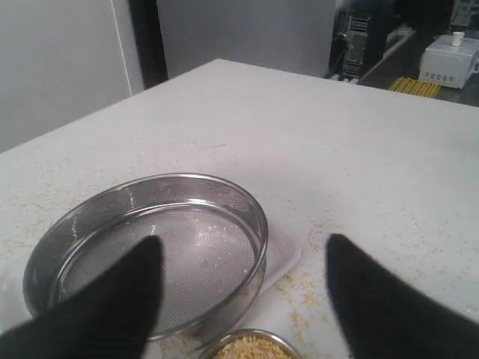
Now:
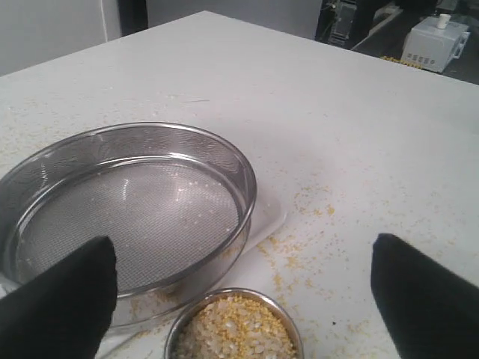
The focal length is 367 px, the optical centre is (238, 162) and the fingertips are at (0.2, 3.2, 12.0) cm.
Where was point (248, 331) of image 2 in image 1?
out of view
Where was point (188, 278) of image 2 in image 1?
[210, 319]
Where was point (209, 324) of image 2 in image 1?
out of view
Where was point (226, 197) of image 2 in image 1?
[243, 239]
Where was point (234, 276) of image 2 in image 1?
[253, 315]
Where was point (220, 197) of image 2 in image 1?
[237, 239]
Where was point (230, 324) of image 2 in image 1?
out of view
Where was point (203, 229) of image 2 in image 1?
[222, 272]
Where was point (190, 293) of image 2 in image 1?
[213, 333]
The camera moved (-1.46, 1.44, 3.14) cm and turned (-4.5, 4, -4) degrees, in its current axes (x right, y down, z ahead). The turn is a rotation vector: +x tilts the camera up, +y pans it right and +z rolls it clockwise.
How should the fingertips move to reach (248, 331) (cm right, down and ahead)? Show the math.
Same point in image 1: out of view, so can't triangulate
Depth by eye ≈ 19.5 cm
Right of the camera = (x - centre x) × depth / focal length = (248 - 238) × 19.5 / 367 = 0.5 cm
Down from the camera = (y - centre y) × depth / focal length = (331 - 162) × 19.5 / 367 = 9.0 cm
From the fingertips = (right, down, depth) - fingertips = (0.5, 9.0, 19.5) - (0.2, 3.2, 12.0) = (0.3, 5.8, 7.5) cm
Would the fingertips close on that exact spot? no
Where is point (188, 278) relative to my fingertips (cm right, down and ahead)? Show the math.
Same point in image 1: (210, 319)
Lens distortion: small, but there's too little parallax to triangulate reliably
Depth by eye ≈ 23.6 cm
Right of the camera = (x - centre x) × depth / focal length = (188 - 238) × 23.6 / 367 = -3.2 cm
Down from the camera = (y - centre y) × depth / focal length = (278 - 162) × 23.6 / 367 = 7.5 cm
From the fingertips = (right, down, depth) - fingertips = (-3.2, 7.5, 23.6) - (0.2, 3.2, 12.0) = (-3.4, 4.3, 11.6) cm
Would the fingertips close on that exact spot? no
